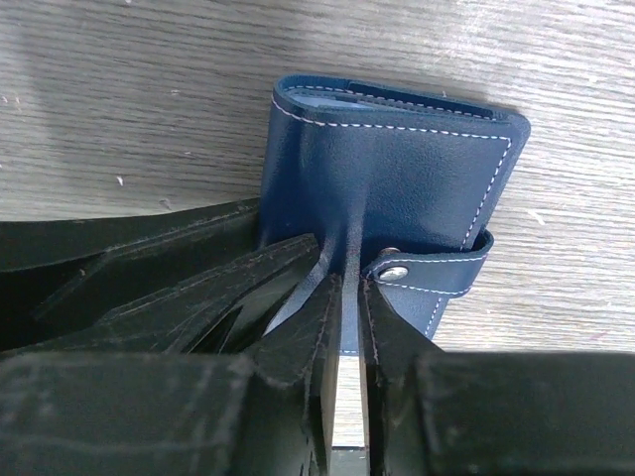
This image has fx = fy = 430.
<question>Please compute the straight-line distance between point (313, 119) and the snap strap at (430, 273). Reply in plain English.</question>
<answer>About 64 mm apart.</answer>
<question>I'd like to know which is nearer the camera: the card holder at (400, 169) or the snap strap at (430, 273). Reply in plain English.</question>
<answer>Should be the card holder.</answer>
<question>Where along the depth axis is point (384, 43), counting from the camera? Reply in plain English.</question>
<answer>Looks like 116 mm.</answer>
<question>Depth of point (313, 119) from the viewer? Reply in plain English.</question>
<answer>Point (313, 119) sits about 107 mm away.</answer>
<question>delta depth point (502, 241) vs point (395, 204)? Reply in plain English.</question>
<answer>34 mm behind.</answer>
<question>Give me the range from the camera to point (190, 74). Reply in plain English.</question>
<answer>Point (190, 74) sits about 122 mm away.</answer>
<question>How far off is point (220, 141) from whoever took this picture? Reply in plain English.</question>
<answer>Looks like 134 mm.</answer>
